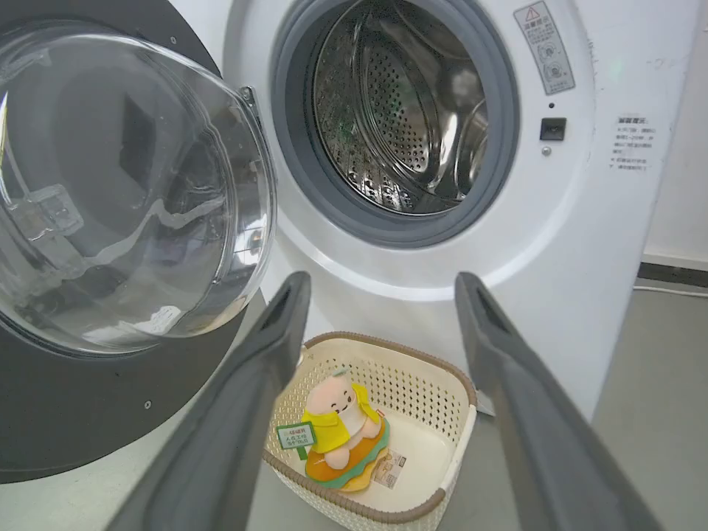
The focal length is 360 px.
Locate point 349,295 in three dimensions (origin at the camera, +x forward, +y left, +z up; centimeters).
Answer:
(60.8, 0.7, -4.9)

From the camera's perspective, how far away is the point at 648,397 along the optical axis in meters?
0.59

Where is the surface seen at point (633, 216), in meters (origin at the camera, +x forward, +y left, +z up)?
(0.326, -0.264, 0.047)

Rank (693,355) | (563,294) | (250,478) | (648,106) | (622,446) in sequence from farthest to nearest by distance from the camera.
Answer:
(693,355) → (622,446) → (563,294) → (648,106) → (250,478)

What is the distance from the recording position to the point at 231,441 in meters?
0.07

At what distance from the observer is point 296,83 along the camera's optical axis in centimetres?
50.6

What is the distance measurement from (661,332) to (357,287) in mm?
646

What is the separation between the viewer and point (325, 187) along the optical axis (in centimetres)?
56.8

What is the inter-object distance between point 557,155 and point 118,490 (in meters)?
0.83

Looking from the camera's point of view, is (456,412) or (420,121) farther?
(420,121)

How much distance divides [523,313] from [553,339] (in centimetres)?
5.0

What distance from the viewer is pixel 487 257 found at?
452 mm

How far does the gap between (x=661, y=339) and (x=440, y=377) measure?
50.7 cm

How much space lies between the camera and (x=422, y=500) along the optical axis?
516 millimetres

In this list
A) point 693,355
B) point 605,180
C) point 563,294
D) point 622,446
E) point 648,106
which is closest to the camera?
point 648,106

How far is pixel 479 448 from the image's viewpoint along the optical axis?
22.54 inches

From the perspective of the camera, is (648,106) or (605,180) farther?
(605,180)

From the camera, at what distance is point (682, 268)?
778mm

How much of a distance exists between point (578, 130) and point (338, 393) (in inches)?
17.32

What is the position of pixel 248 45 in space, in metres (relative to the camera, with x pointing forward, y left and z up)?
(0.488, 0.142, 0.298)

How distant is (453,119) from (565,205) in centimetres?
45.9

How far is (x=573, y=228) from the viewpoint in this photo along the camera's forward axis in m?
0.36

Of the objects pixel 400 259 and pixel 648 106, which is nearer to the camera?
pixel 648 106
